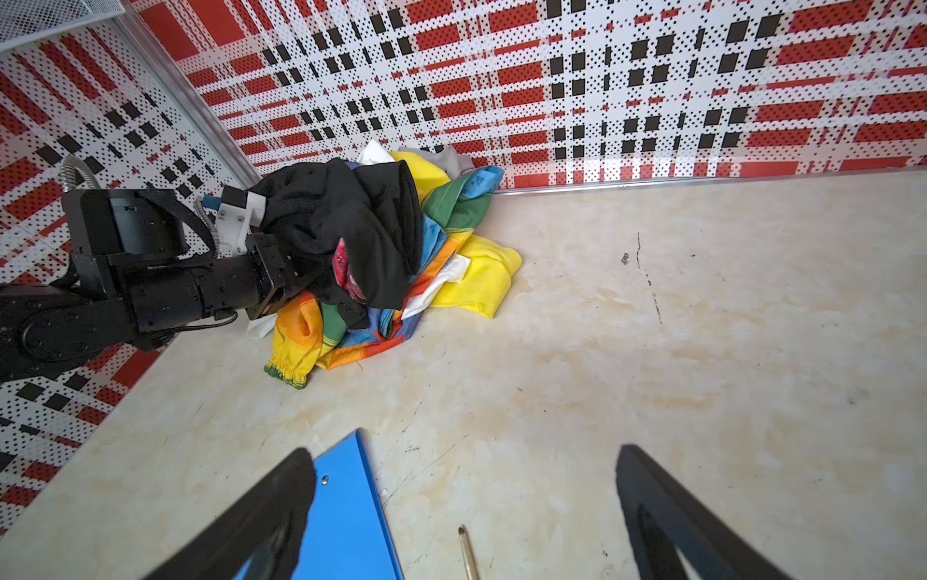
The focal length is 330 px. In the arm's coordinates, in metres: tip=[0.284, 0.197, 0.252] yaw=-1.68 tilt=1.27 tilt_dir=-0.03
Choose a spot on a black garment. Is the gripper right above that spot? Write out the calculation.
Black garment: at (330, 202)
Spot straight below the gripper: (540, 573)
Offset right in the picture ≈ -0.168 m
Offset up in the picture ≈ 0.287 m
Picture right, in the arm's axes = (cos(yaw), sin(yaw)) = (cos(-1.68), sin(-1.68)) = (-0.109, -0.994)
Picture up, in the arm's axes = (-sin(yaw), cos(yaw)) = (0.994, -0.109)
Move = offset right × picture right + offset up × picture up = -0.168 × (-0.109, -0.994) + 0.287 × (0.994, -0.109) = (0.304, 0.136) m
Goal = tip + move = (0.284, 0.197) + (0.304, 0.136) = (0.588, 0.333) m
Length of the move = √(0.304² + 0.136²) = 0.333 m
Lined up (within 0.02 m)? 0.333 ≥ 0.02, so no
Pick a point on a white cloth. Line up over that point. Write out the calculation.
White cloth: at (452, 272)
Spot straight below the gripper: (540, 573)
Offset right in the picture ≈ -0.063 m
Offset up in the picture ≈ 0.281 m
Picture right, in the arm's axes = (cos(yaw), sin(yaw)) = (cos(-1.68), sin(-1.68)) = (-0.109, -0.994)
Picture up, in the arm's axes = (-sin(yaw), cos(yaw)) = (0.994, -0.109)
Move = offset right × picture right + offset up × picture up = -0.063 × (-0.109, -0.994) + 0.281 × (0.994, -0.109) = (0.286, 0.032) m
Goal = tip + move = (0.284, 0.197) + (0.286, 0.032) = (0.570, 0.229) m
Length of the move = √(0.286² + 0.032²) = 0.288 m
Lined up before moving (within 0.02 m)? 0.288 ≥ 0.02, so no
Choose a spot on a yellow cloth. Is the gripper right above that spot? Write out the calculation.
Yellow cloth: at (481, 291)
Spot straight below the gripper: (540, 573)
Offset right in the picture ≈ -0.030 m
Offset up in the picture ≈ 0.264 m
Picture right, in the arm's axes = (cos(yaw), sin(yaw)) = (cos(-1.68), sin(-1.68)) = (-0.109, -0.994)
Picture up, in the arm's axes = (-sin(yaw), cos(yaw)) = (0.994, -0.109)
Move = offset right × picture right + offset up × picture up = -0.030 × (-0.109, -0.994) + 0.264 × (0.994, -0.109) = (0.266, 0.001) m
Goal = tip + move = (0.284, 0.197) + (0.266, 0.001) = (0.550, 0.198) m
Length of the move = √(0.266² + 0.001²) = 0.266 m
Lined up (within 0.02 m)? 0.266 ≥ 0.02, so no
